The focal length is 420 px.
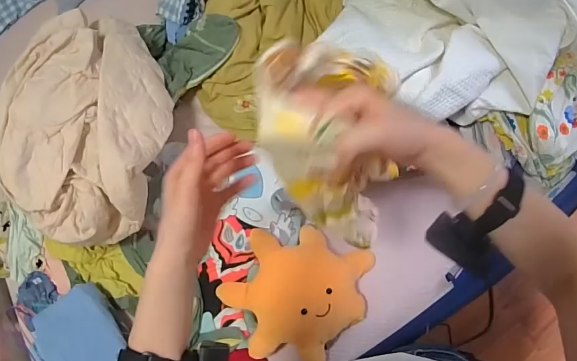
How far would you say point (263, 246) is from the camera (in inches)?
34.50

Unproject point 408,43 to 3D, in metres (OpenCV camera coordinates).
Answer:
(0.283, -0.311, 0.891)

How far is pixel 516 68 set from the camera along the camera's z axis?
2.787 feet

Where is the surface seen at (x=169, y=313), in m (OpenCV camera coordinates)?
(-0.111, 0.127, 0.367)

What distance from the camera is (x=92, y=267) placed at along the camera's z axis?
98.8 centimetres

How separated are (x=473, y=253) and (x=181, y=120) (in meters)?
0.94

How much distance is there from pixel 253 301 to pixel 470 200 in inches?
24.02

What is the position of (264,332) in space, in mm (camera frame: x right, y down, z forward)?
(-45, 324, 841)

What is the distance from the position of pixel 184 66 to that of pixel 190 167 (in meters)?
0.76

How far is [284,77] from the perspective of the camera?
37.2 cm

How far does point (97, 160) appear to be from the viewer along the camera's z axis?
2.755ft

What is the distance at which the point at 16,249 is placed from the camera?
0.99 metres

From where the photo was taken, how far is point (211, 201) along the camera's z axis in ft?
1.48

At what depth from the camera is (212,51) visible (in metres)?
1.01

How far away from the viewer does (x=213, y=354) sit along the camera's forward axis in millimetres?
373
